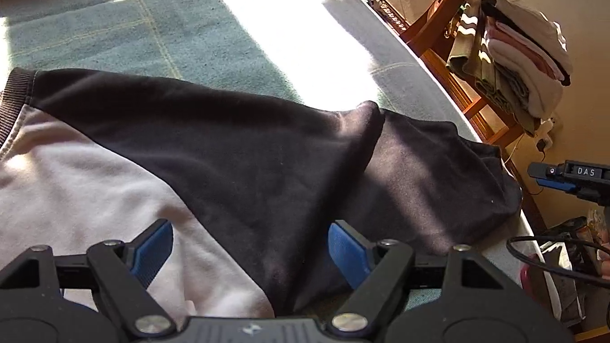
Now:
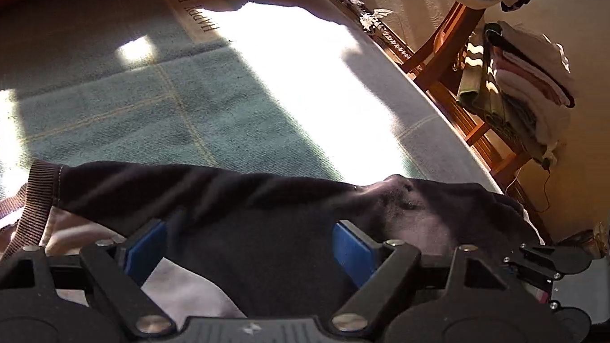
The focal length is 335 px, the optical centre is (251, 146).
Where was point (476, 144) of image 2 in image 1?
[470, 118]
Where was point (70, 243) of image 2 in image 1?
[38, 137]
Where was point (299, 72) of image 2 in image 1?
[274, 9]
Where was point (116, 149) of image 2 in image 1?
[90, 62]
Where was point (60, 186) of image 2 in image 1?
[33, 87]
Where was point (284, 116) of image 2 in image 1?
[253, 42]
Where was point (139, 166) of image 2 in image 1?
[107, 72]
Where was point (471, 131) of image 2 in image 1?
[466, 107]
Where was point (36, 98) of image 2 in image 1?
[24, 23]
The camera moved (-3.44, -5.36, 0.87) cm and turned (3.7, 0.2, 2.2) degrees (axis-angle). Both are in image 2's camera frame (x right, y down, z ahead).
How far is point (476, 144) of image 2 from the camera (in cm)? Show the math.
In image 1: (470, 118)
Lens distortion: too large to triangulate
Depth by eye ≈ 115.5 cm
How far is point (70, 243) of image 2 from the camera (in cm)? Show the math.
In image 1: (38, 137)
Lens distortion: too large to triangulate
Depth by eye ≈ 19.8 cm
